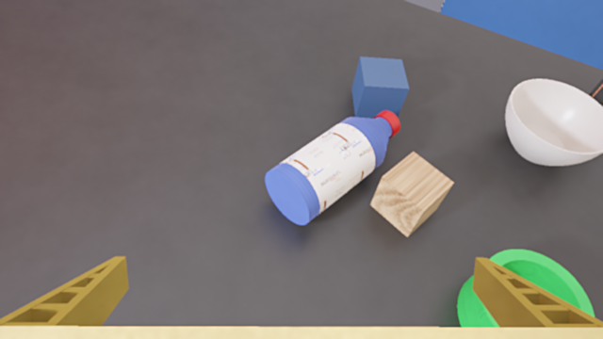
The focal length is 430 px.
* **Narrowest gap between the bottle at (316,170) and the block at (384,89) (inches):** 1
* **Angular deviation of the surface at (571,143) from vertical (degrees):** 39
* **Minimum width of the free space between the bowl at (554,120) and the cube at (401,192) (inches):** 5
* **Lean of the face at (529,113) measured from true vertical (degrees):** 37
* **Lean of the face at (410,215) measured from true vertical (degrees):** 0
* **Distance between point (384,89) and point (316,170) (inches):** 6
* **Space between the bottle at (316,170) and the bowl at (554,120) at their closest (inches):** 5
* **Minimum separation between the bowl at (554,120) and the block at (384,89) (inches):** 5
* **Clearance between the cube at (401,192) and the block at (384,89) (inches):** 4
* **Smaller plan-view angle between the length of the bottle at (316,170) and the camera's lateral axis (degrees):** 44
